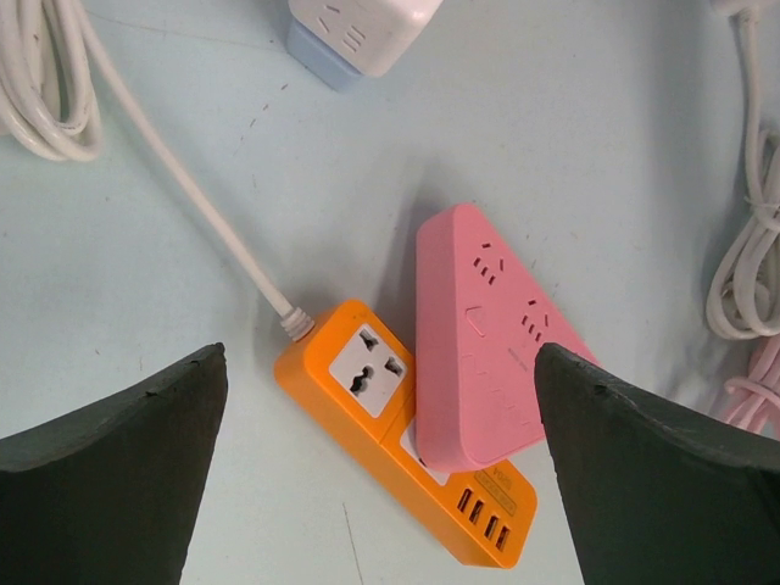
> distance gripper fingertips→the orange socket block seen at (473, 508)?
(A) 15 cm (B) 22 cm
A
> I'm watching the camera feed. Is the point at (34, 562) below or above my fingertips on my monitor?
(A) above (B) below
B
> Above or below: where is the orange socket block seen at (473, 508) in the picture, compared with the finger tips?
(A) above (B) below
B
